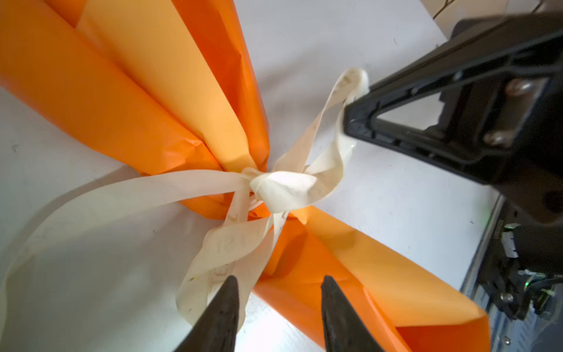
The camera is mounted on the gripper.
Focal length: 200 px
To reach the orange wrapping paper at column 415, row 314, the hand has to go right.
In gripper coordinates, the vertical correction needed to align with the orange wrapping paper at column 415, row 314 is 29 mm down.
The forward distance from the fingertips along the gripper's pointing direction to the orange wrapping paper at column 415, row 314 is 5 mm.
